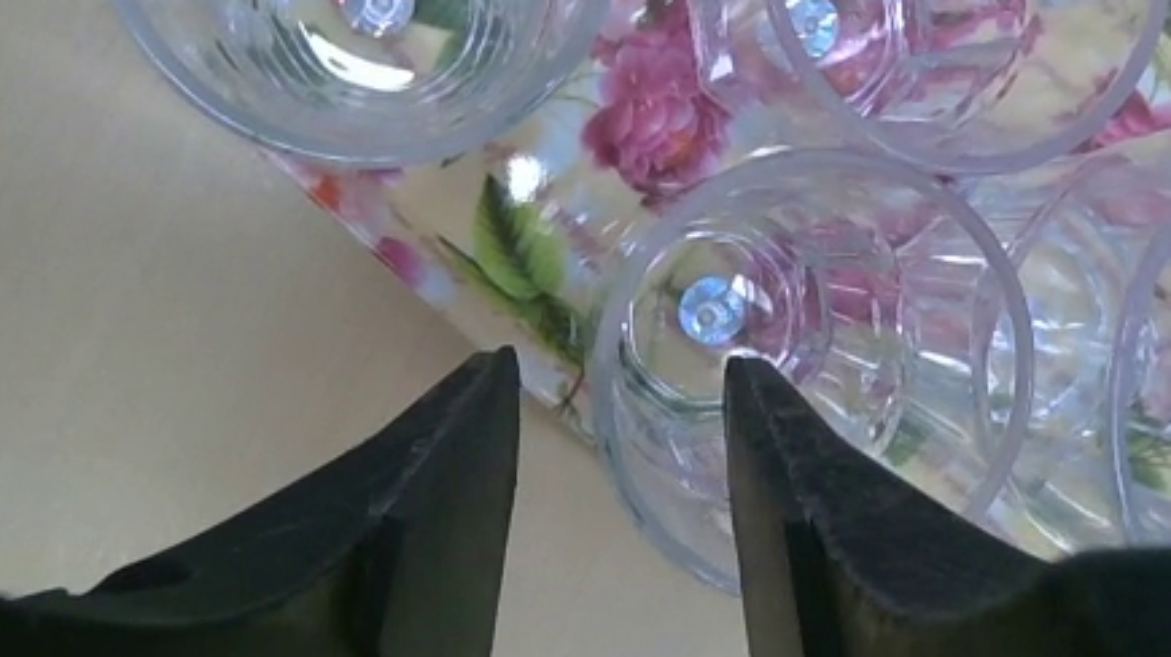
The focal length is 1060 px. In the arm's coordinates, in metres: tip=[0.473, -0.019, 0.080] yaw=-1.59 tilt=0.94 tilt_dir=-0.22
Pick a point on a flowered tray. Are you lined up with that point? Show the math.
Flowered tray: pixel (502, 232)
Where the gripper would land, going straight down: (559, 352)
Error right in the picture ≈ -0.010 m
Error up in the picture ≈ 0.023 m
Picture right, in the arm's axes = (cos(yaw), sin(yaw)) = (cos(-1.59), sin(-1.59)) = (-0.019, -1.000)
Picture up, in the arm's axes = (-sin(yaw), cos(yaw)) = (1.000, -0.019)
Move = error right · picture right + error up · picture up = -0.010 · (-0.019, -1.000) + 0.023 · (1.000, -0.019) = (0.023, 0.010) m
New position = tip + move = (0.473, -0.019) + (0.023, 0.010) = (0.496, -0.009) m
Length of the move = √(0.023² + 0.010²) = 0.025 m
Lined up (within 0.02 m)? 0.025 ≥ 0.02, so no
